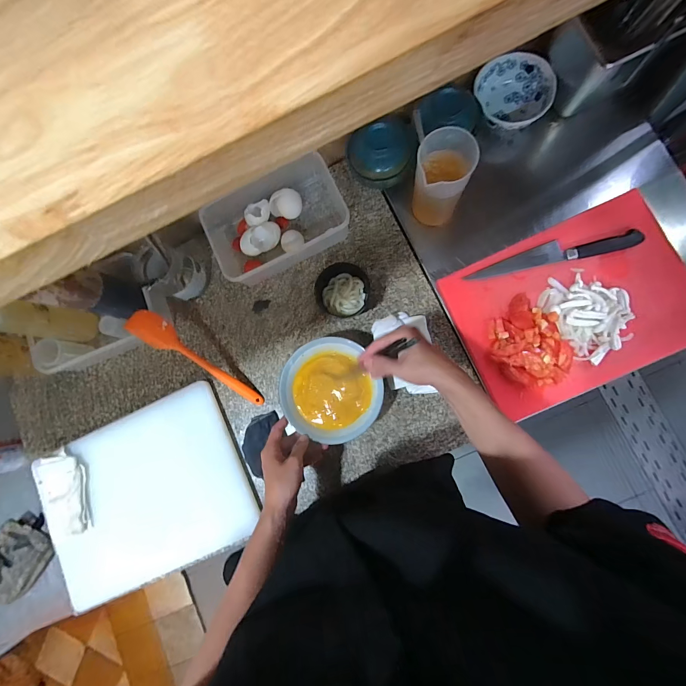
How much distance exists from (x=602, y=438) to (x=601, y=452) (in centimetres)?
6.2

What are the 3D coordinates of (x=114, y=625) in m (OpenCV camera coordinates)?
(-1.143, 1.409, 1.648)

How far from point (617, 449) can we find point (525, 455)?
1.449m

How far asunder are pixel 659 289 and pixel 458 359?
0.353m

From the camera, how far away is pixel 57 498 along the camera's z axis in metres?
0.647

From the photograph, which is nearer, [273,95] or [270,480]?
[273,95]

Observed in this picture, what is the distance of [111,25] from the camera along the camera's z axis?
0.329 ft

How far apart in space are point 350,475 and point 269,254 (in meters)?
0.465

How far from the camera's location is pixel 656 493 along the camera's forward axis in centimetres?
141.6

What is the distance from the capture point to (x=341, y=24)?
0.093 meters

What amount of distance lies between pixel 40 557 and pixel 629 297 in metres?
1.224

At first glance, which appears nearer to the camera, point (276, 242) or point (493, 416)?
point (493, 416)

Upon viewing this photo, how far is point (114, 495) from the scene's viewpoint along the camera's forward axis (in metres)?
0.672

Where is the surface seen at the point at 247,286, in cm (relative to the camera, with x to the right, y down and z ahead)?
(-19.6, -11.5, 67.7)

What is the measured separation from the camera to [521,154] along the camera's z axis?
676 mm

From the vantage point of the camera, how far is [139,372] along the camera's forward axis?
2.261ft

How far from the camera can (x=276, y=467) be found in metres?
0.496

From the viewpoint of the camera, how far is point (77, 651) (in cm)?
164.5

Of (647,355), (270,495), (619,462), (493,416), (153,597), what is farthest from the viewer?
(153,597)

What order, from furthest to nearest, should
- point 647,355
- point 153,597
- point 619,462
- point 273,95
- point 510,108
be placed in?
point 153,597, point 619,462, point 510,108, point 647,355, point 273,95

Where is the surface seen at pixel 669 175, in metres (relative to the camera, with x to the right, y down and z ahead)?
(0.609, -0.312, 0.616)

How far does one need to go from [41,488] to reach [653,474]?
210.2 centimetres

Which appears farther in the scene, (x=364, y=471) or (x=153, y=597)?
(x=153, y=597)
